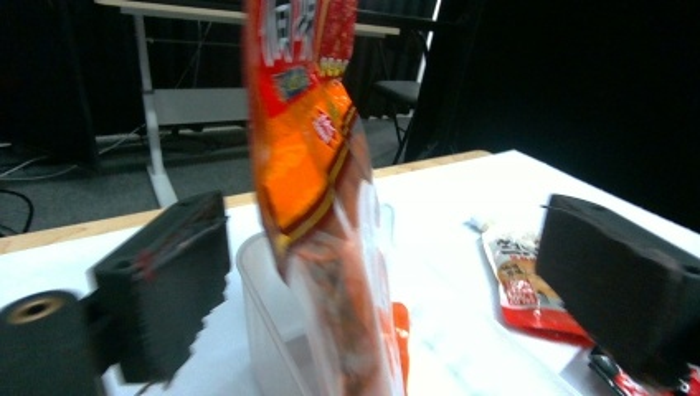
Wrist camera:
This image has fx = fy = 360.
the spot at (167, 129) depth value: 193 centimeters
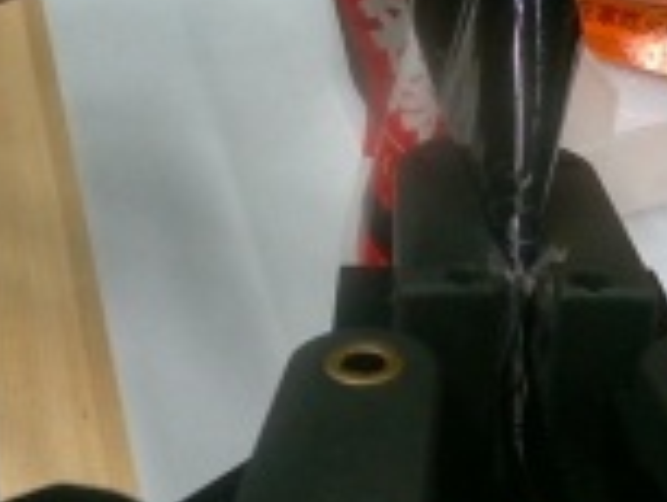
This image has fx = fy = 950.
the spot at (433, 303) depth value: 8 centimeters
